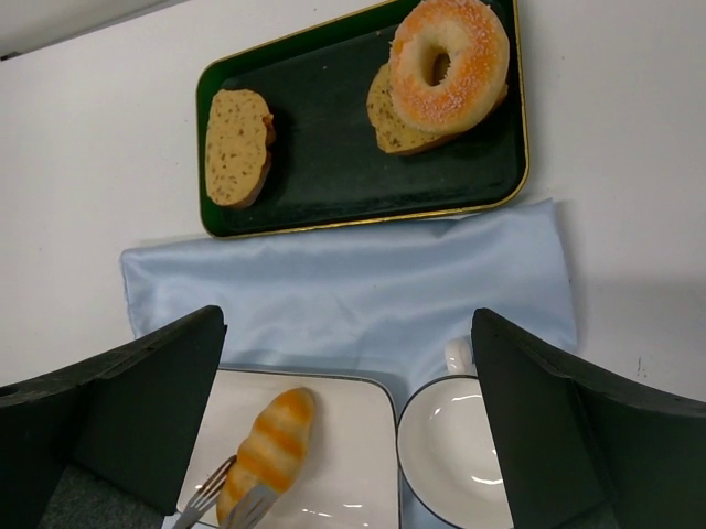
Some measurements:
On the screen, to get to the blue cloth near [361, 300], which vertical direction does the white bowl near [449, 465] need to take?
Up.
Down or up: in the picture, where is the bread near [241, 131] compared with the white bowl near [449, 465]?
Up.
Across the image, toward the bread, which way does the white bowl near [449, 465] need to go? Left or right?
Left.
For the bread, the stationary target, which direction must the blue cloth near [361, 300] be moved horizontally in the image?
Left.
